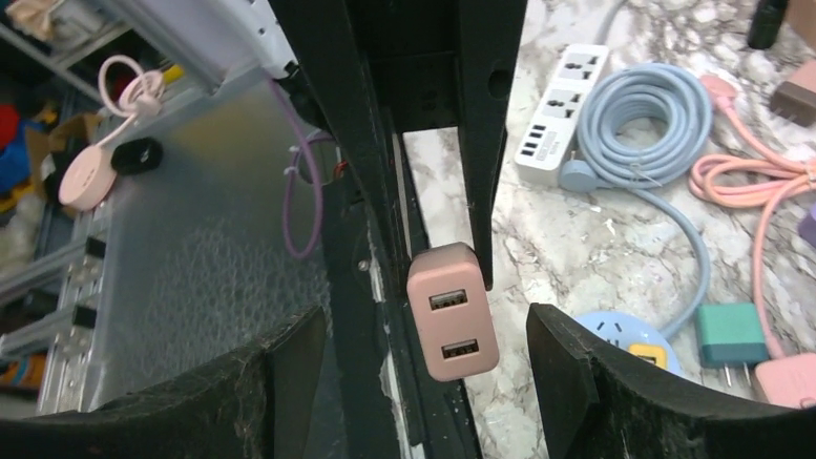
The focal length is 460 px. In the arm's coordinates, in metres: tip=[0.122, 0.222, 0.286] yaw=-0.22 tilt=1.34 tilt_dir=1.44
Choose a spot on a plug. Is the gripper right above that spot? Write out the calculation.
Plug: pixel (446, 288)
Going straight down, the gripper lands at: (430, 313)
Offset right in the picture ≈ 0.006 m
Offset up in the picture ≈ 0.008 m
Picture right, in the arm's axes = (cos(yaw), sin(yaw)) = (cos(-0.22), sin(-0.22)) = (0.976, -0.218)
Picture up, in the arm's axes = (-sin(yaw), cos(yaw)) = (0.218, 0.976)
Move = offset right · picture right + offset up · picture up = 0.006 · (0.976, -0.218) + 0.008 · (0.218, 0.976) = (0.008, 0.006) m
New position = tip + move = (0.122, 0.222) + (0.008, 0.006) = (0.130, 0.228) m
Distance to move = √(0.008² + 0.006²) = 0.010 m
Lined up (within 0.02 m)? 0.010 < 0.02, so yes
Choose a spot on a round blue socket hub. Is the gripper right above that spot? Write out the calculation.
Round blue socket hub: pixel (616, 326)
Going straight down, the gripper lands at: (430, 313)
Offset right in the picture ≈ 0.062 m
Offset up in the picture ≈ 0.057 m, after correcting for the viewing angle (in raw pixels, the point is below the landing spot)
Picture right, in the arm's axes = (cos(yaw), sin(yaw)) = (cos(-0.22), sin(-0.22)) = (0.976, -0.218)
Picture up, in the arm's axes = (-sin(yaw), cos(yaw)) = (0.218, 0.976)
Move = offset right · picture right + offset up · picture up = 0.062 · (0.976, -0.218) + 0.057 · (0.218, 0.976) = (0.073, 0.042) m
New position = tip + move = (0.122, 0.222) + (0.073, 0.042) = (0.195, 0.264) m
Distance to move = √(0.073² + 0.042²) = 0.084 m
Lined up (within 0.02 m)? 0.084 ≥ 0.02, so no
